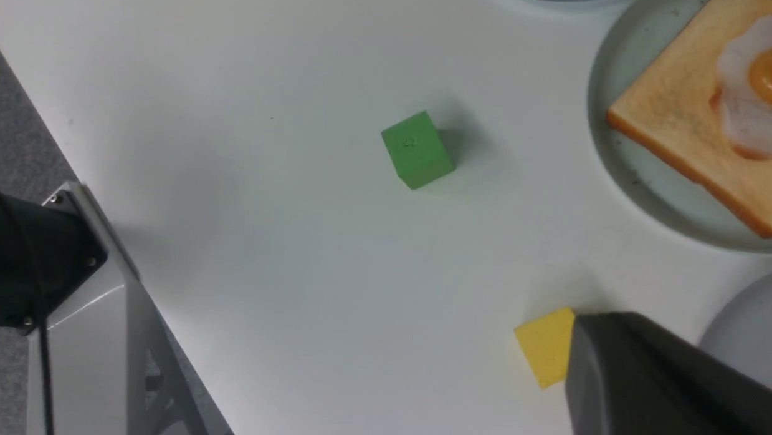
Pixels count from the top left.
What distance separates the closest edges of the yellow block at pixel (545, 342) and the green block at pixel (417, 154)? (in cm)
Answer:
11.4
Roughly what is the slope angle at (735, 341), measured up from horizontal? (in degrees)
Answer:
12
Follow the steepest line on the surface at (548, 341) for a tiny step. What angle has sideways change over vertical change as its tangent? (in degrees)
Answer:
84
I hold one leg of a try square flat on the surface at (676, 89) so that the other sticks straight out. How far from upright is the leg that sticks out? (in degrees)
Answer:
1
